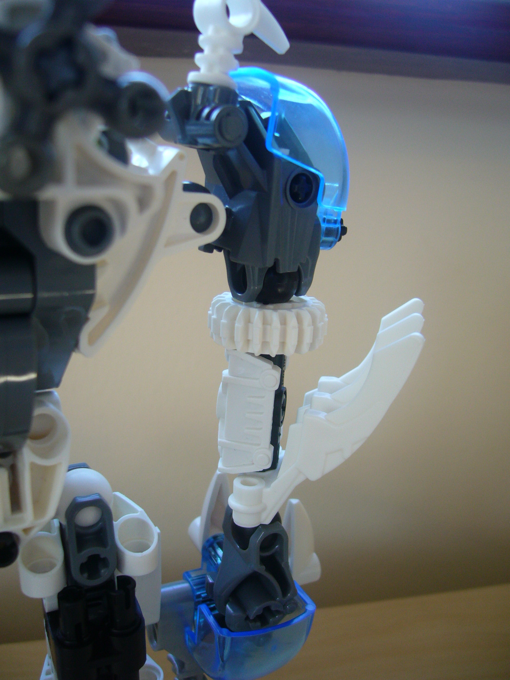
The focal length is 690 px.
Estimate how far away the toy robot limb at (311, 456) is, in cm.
13.2
